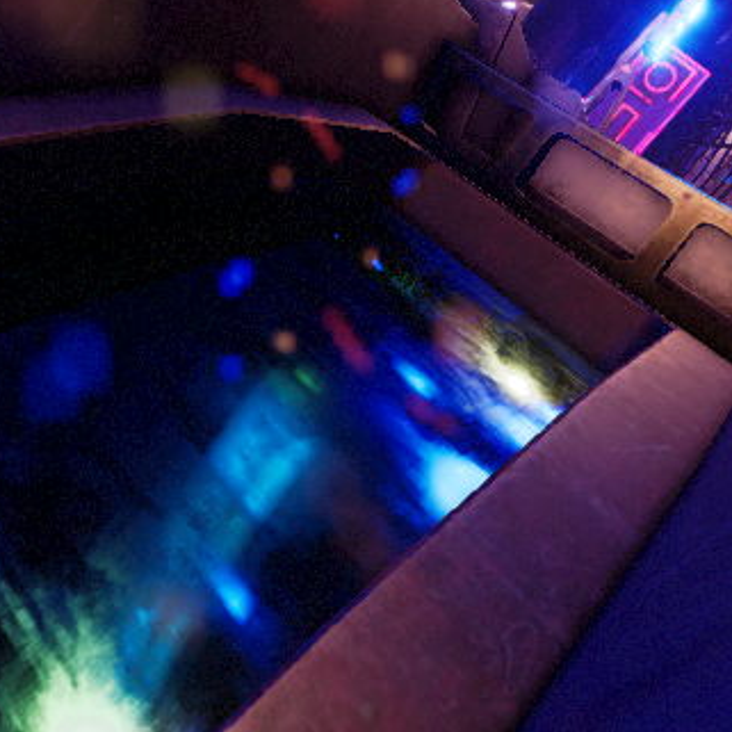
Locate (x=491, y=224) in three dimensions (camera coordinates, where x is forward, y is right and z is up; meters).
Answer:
(2.38, 0.41, 0.48)

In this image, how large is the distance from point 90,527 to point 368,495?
17.2 inches

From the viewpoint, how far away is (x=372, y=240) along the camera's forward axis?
1.97m

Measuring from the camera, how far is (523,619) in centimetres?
98

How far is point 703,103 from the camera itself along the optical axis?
24.7 metres

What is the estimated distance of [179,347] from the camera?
135 centimetres

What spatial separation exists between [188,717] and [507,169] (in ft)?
6.58

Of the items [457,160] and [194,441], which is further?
[457,160]

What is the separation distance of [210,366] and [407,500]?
42 centimetres

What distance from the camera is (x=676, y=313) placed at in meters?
2.28

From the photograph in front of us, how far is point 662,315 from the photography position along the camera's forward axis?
2.28 meters

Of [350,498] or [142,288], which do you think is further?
[142,288]

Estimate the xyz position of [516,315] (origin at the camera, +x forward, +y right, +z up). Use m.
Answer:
(2.18, 0.44, 0.17)

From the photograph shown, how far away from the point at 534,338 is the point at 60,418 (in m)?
1.29

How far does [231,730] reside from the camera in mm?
811

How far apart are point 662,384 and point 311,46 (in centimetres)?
131

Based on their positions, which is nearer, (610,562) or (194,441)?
(610,562)

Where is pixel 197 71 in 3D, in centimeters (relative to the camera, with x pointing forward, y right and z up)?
(172, -43, 75)

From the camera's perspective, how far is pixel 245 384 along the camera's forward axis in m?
1.35

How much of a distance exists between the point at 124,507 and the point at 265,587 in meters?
0.24

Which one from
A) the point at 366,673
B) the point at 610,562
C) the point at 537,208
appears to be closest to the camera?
the point at 366,673

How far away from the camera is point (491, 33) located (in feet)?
9.21

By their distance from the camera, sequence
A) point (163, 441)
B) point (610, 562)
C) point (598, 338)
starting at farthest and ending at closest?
point (598, 338)
point (163, 441)
point (610, 562)
